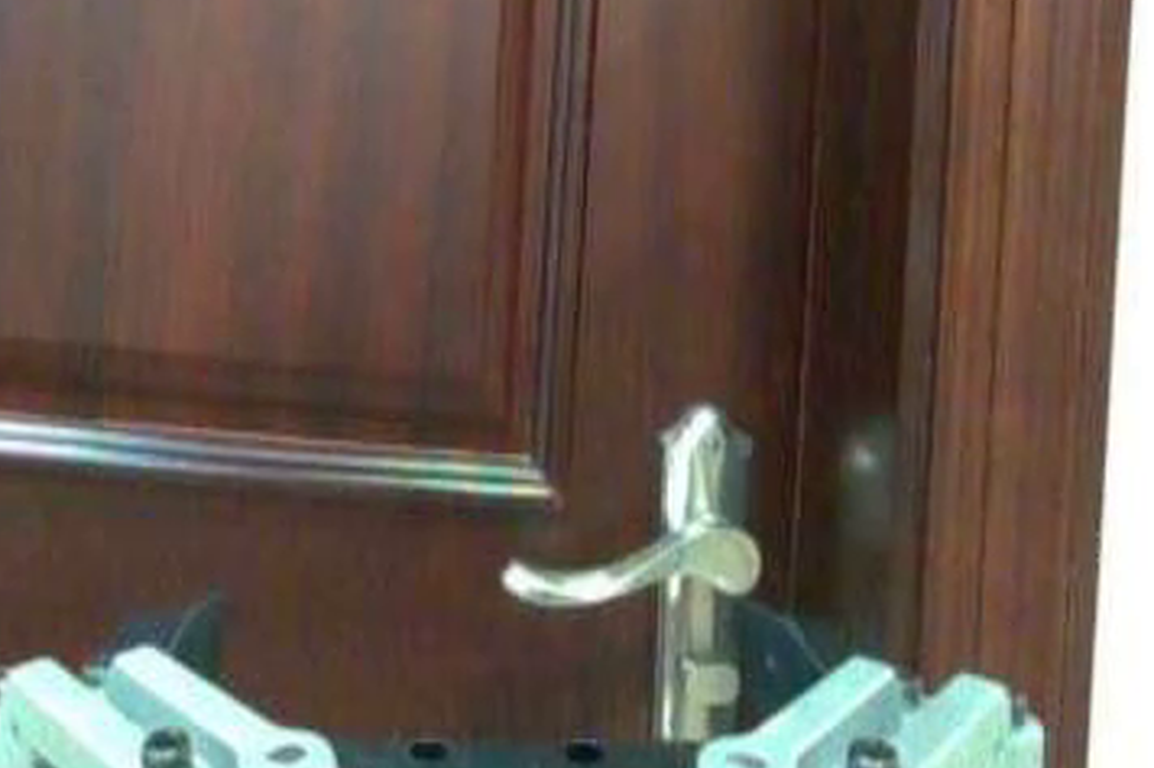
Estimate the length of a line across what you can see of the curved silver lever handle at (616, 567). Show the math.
True size ≈ 12.4 cm
Edges: (503, 579), (758, 554)
Apparent size = √((758 − 503)² + (579 − 554)²) = 256 px
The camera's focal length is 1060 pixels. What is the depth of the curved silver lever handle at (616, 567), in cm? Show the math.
Depth = focal length × true size ÷ apparent size = 1060 × 12.4 ÷ 256 = 51.3 cm
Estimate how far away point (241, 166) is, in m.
0.512
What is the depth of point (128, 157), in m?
0.510
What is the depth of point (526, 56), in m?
0.517
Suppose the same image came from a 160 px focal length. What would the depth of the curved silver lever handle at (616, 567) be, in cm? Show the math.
Depth = focal length × true size ÷ apparent size = 160 × 12.4 ÷ 256 = 7.8 cm
